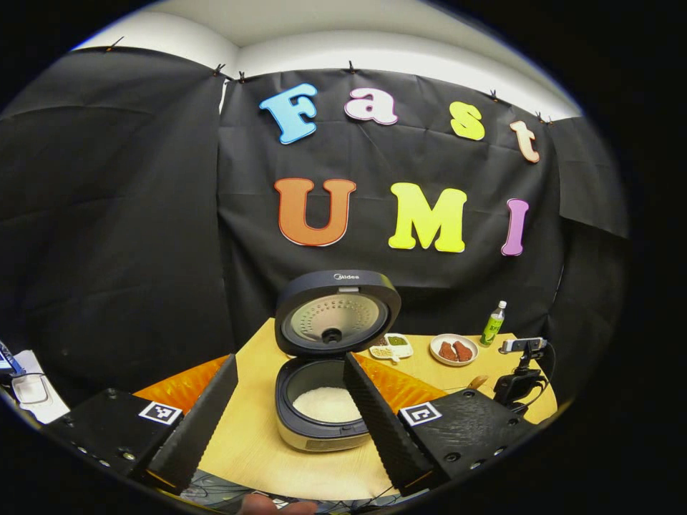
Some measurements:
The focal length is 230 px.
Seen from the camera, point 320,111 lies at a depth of 786 mm.
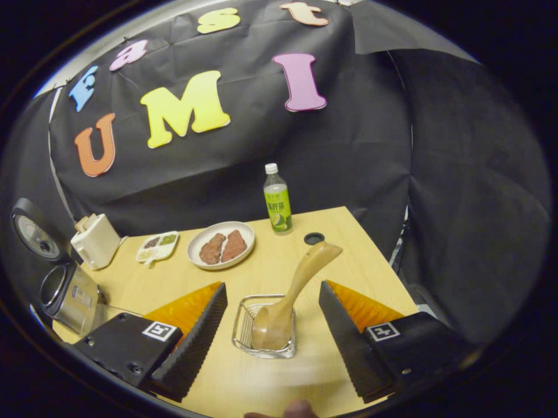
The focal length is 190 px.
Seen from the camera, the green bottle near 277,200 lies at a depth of 470 mm.
